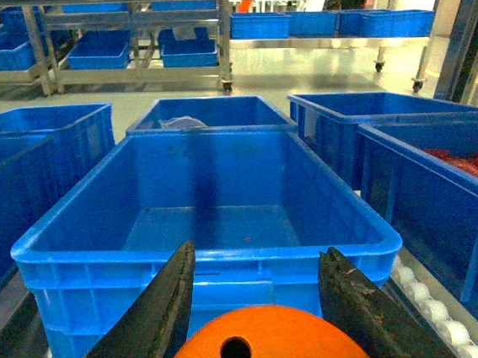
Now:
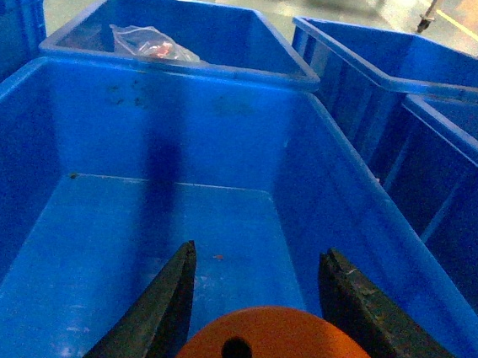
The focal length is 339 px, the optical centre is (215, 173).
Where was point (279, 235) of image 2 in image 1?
[288, 226]
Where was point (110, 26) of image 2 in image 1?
[158, 121]
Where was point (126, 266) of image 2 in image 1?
hidden
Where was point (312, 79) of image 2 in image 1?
[292, 125]
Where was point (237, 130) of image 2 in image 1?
[249, 163]
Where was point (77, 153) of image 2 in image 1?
[150, 193]
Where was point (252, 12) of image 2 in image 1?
[255, 97]
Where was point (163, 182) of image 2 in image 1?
[206, 207]
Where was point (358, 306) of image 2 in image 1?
on the gripper
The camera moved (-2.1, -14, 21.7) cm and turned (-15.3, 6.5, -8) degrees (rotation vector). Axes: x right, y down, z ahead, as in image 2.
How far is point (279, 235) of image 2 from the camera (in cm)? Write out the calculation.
Match in image 1: (288, 226)
Lens distortion: small
Corrected for the turn = (288, 226) rotated by (15.3, -6.5, 8) degrees = (246, 142)
Parallax in y = 142 − 235 = -93 px
Pixels from centre = 142 − 173 = -31 px
Depth = (focal length × move down − pixels from centre × move ahead) / parallax = (339 × (-14) − (-31) × 21.7) / (-93) = (-4746 − (-672.7)) / (-93) = -4073.3 / (-93) = 43.8 cm
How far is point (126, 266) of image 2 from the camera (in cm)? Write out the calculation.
Match in image 1: hidden, so can't triangulate
Depth ≈ 36.8 cm
